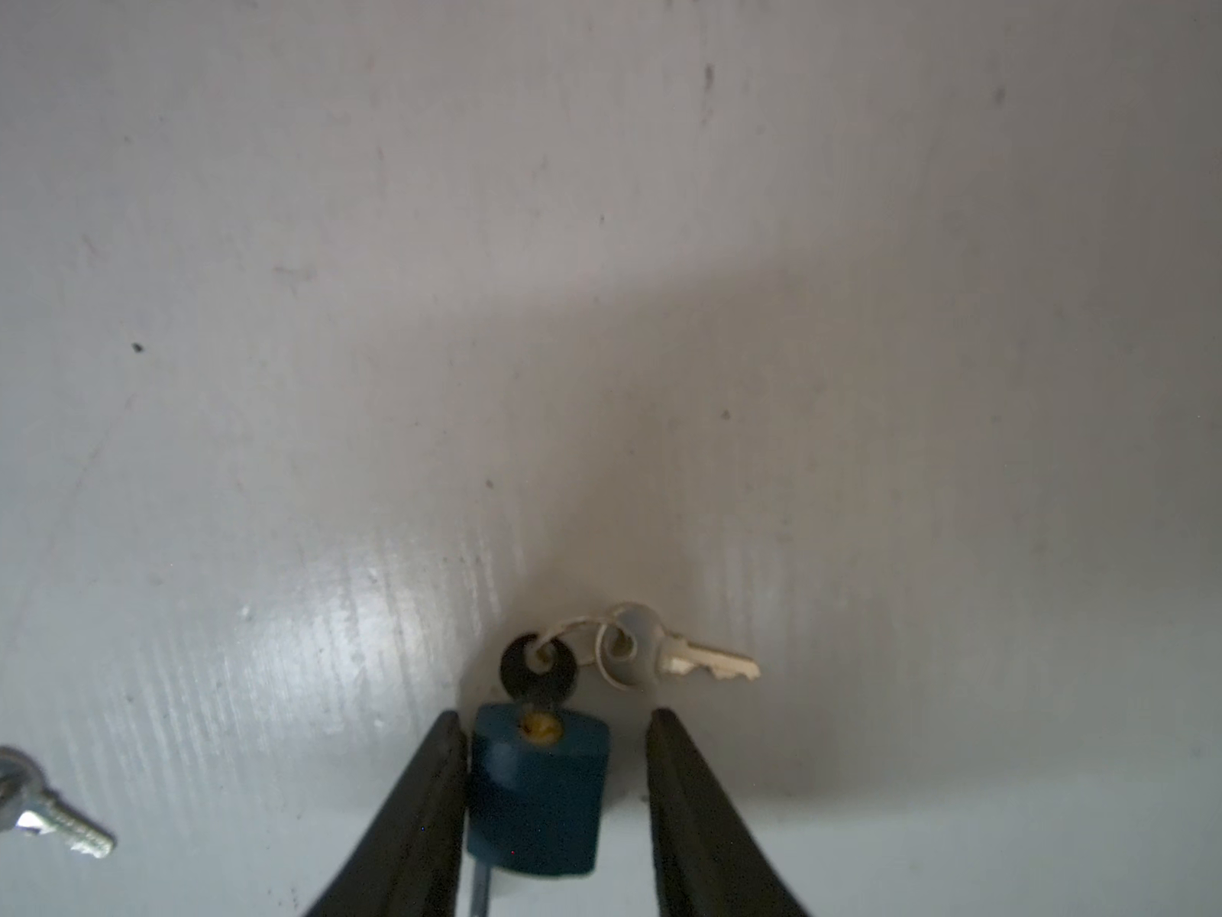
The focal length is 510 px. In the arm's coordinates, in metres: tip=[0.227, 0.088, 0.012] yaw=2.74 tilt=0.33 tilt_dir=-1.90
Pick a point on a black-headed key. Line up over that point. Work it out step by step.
Black-headed key: pixel (538, 671)
Going straight down, the gripper lands at: (553, 739)
Error right in the image ≈ -0.002 m
Error up in the image ≈ 0.011 m
Image right, in the arm's axes = (cos(yaw), sin(yaw)) = (cos(2.74), sin(2.74)) = (-0.920, 0.391)
Image up, in the arm's axes = (-sin(yaw), cos(yaw)) = (-0.391, -0.920)
Move = error right × image right + error up × image up = -0.002 × (-0.920, 0.391) + 0.011 × (-0.391, -0.920) = (-0.002, -0.011) m
Goal = tip + move = (0.227, 0.088) + (-0.002, -0.011) = (0.225, 0.077) m
Length of the move = √((-0.002)² + (-0.011)²) = 0.011 m
Lined up to begin with (within 0.02 m)? 0.011 < 0.02, so yes
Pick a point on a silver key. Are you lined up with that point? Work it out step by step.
Silver key: pixel (687, 658)
Going straight down, the gripper lands at: (553, 739)
Error right in the image ≈ 0.025 m
Error up in the image ≈ 0.013 m
Image right, in the arm's axes = (cos(yaw), sin(yaw)) = (cos(2.74), sin(2.74)) = (-0.920, 0.391)
Image up, in the arm's axes = (-sin(yaw), cos(yaw)) = (-0.391, -0.920)
Move = error right × image right + error up × image up = 0.025 × (-0.920, 0.391) + 0.013 × (-0.391, -0.920) = (-0.028, -0.002) m
Goal = tip + move = (0.227, 0.088) + (-0.028, -0.002) = (0.199, 0.086) m
Length of the move = √((-0.028)² + (-0.002)²) = 0.028 m
Lined up (within 0.02 m)? 0.028 ≥ 0.02, so no
